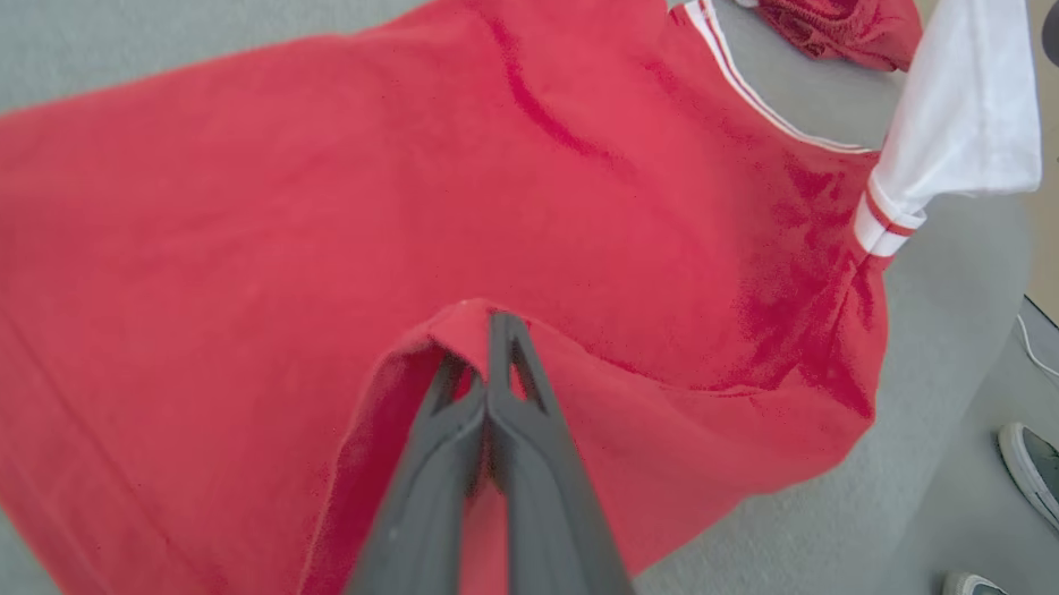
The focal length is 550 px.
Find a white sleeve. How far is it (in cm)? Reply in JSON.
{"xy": [964, 85], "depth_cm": 19.6}
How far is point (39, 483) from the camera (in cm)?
13.0
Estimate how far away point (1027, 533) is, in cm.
72.3
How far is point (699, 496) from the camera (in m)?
0.197
